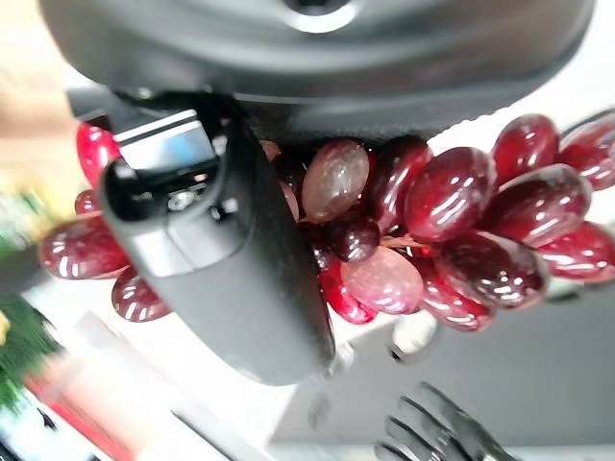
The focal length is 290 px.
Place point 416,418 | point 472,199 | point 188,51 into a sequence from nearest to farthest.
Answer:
point 188,51 < point 472,199 < point 416,418

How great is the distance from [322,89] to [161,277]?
4.4 centimetres

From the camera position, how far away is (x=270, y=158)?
0.322 feet

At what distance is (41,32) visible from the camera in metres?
0.32

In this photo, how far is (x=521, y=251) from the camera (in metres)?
0.08

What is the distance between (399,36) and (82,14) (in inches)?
1.69

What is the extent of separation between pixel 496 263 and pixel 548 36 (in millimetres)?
51

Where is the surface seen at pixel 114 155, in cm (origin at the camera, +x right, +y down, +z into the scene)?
(-6.7, -2.8, 10.5)

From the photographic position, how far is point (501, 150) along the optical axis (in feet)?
0.36

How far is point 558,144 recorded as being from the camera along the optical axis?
102 millimetres

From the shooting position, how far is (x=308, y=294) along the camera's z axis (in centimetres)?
7.8

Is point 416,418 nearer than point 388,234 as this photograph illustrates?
No

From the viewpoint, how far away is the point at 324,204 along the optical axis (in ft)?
0.29

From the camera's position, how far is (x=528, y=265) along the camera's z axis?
0.249 feet

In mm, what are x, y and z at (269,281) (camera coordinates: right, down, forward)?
(-8, 10, 63)

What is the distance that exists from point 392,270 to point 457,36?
6.0 centimetres

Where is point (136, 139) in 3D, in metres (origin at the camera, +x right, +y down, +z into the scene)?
(-0.029, -0.016, 0.052)

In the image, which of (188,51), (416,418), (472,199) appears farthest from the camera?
(416,418)

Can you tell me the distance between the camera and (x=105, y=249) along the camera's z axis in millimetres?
94

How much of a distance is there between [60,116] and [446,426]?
0.54 m

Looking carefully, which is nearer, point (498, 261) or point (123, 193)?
point (123, 193)

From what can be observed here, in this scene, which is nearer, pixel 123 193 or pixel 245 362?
pixel 123 193

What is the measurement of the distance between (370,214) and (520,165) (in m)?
0.06
